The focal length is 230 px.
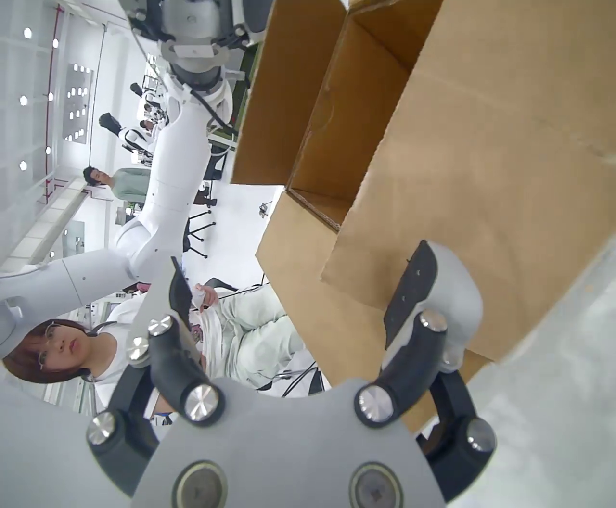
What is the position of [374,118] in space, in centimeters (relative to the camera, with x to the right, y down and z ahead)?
(12.2, -20.4, 35.3)

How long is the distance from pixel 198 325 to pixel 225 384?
949mm

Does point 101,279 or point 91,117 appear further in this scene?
point 91,117

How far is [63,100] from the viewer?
453.1 centimetres

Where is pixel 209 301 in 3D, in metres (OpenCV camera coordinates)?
(-0.369, 0.229, 0.954)

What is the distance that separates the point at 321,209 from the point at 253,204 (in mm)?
2173

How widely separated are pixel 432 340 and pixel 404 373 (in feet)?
0.04

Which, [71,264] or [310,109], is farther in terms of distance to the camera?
[71,264]

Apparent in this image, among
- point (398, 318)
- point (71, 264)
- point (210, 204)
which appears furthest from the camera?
point (210, 204)

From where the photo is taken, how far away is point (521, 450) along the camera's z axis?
0.21 m

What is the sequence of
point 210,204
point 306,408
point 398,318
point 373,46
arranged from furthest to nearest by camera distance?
1. point 210,204
2. point 373,46
3. point 398,318
4. point 306,408

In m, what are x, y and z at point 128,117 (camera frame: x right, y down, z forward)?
(-3.888, -2.996, 5.080)

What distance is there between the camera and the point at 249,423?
5.4 cm

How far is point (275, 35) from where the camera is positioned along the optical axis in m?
0.23

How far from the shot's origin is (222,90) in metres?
0.32

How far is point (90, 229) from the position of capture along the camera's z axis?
500.8 cm

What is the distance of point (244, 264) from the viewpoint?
2329 mm

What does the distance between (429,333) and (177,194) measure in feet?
1.46

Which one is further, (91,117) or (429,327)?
(91,117)

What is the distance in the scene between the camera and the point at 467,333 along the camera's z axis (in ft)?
0.25

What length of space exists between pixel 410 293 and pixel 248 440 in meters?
0.07

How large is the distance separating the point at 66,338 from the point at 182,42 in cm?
85.7

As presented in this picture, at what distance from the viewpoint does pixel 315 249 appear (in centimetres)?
26.9
